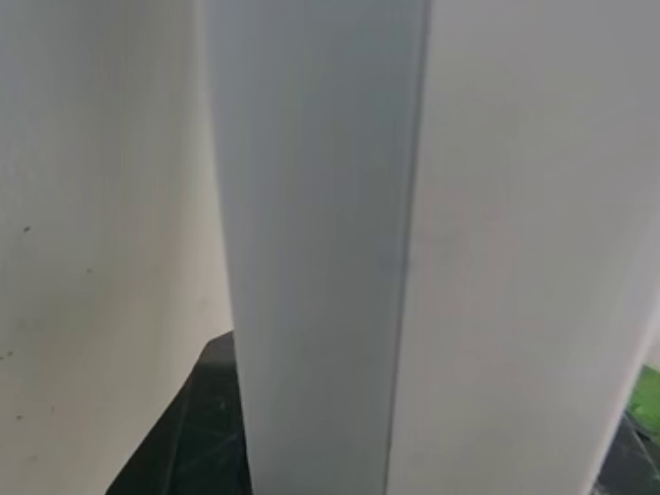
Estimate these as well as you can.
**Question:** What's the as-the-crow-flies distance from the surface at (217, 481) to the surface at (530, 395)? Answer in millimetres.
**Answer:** Around 27 mm.

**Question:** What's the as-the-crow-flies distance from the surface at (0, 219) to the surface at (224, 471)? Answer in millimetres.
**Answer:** Around 57 mm.

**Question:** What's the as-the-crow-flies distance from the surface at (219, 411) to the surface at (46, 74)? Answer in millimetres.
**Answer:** Around 56 mm.

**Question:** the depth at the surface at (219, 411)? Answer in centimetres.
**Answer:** The camera is 6.6 cm from the surface at (219, 411).

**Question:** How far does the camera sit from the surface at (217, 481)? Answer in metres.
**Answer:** The camera is 0.059 m from the surface at (217, 481).

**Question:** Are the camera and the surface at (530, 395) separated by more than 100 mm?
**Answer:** no

